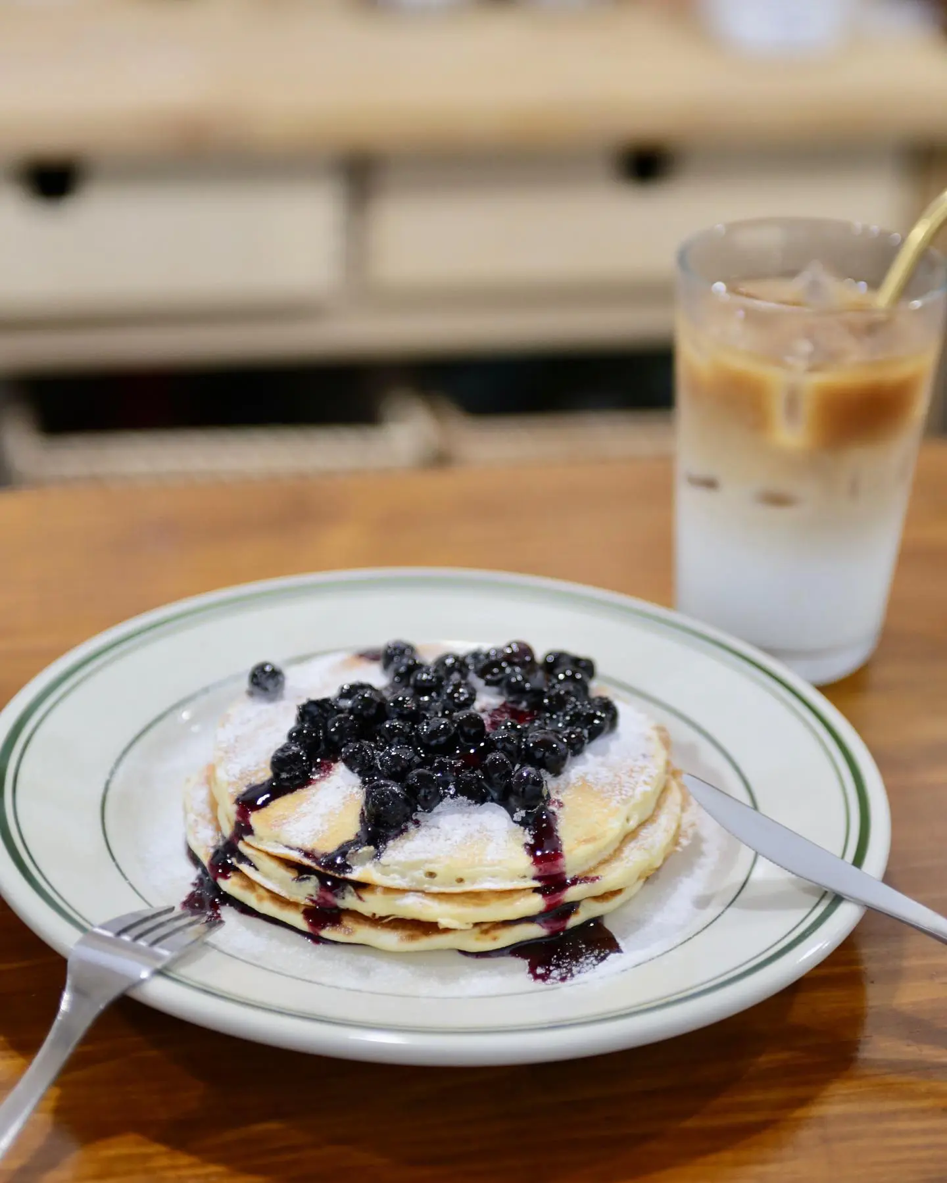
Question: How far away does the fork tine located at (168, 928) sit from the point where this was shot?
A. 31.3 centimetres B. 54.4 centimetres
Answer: B

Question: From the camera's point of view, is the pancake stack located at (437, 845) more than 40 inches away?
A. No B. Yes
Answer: A

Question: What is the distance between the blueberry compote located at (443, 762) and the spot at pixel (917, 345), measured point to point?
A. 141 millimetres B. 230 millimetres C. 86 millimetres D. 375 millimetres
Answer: B

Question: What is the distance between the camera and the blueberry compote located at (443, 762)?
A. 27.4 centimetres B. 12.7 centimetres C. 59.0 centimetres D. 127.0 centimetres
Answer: C

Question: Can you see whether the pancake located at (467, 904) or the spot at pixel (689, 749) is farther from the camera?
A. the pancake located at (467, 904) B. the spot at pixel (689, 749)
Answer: B

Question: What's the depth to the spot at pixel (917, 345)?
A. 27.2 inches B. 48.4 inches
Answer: A

